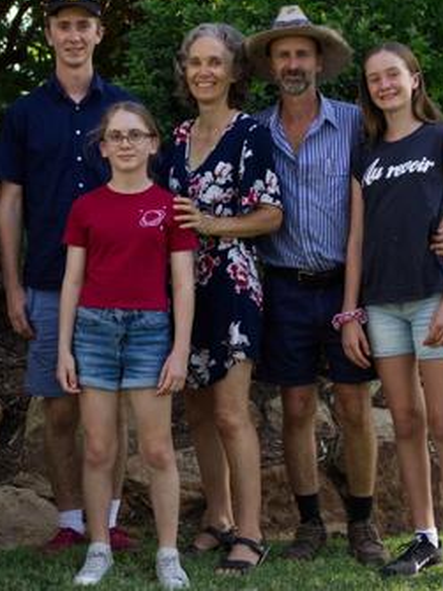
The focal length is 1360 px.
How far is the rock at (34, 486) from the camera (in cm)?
696.9
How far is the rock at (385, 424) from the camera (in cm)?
702.1
